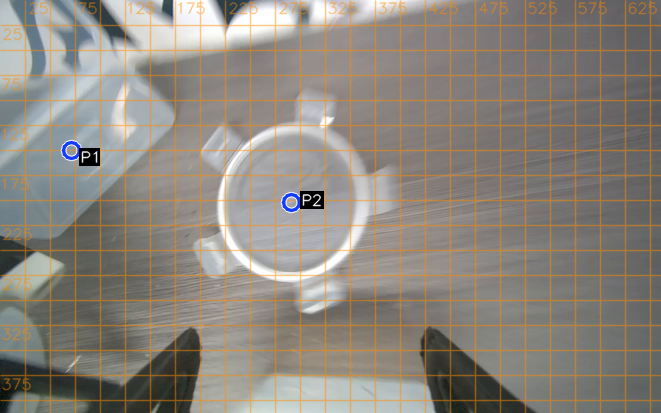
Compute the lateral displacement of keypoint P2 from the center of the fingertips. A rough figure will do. Roughly 0.03 meters left.
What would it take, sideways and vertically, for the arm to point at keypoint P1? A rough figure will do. Go 0.23 meters left and 0.04 meters up.
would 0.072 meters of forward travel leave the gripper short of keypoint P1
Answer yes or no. yes
